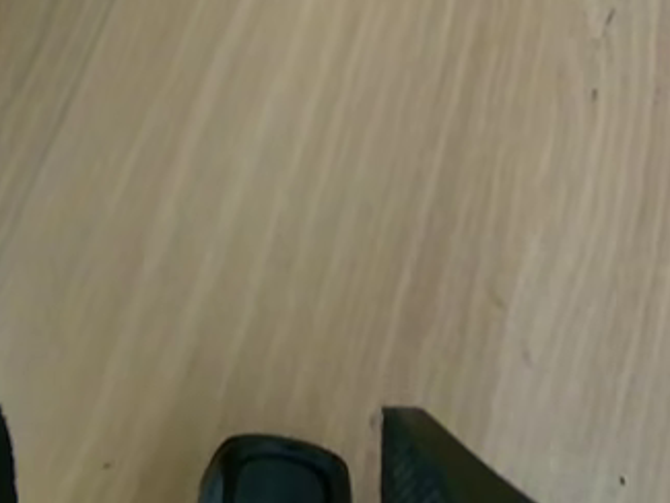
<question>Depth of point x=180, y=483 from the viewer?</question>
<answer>0.158 meters</answer>
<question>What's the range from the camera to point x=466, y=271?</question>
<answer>0.178 meters</answer>
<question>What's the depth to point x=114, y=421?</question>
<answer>0.159 meters</answer>
